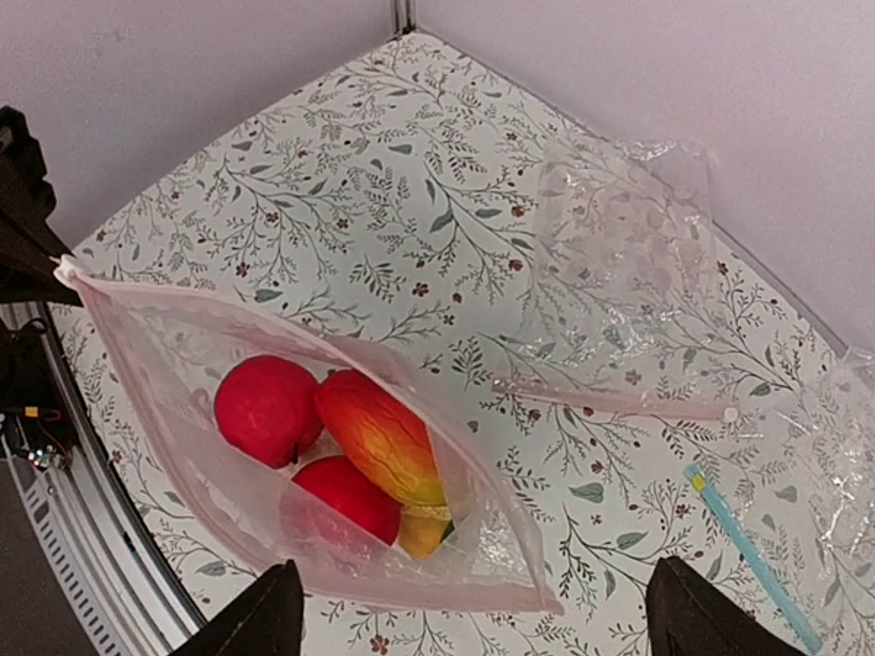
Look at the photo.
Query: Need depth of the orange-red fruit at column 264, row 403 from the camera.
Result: approximately 12 in
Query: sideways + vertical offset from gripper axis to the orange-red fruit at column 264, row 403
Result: 5 in left and 3 in down
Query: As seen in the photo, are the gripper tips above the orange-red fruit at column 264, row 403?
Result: no
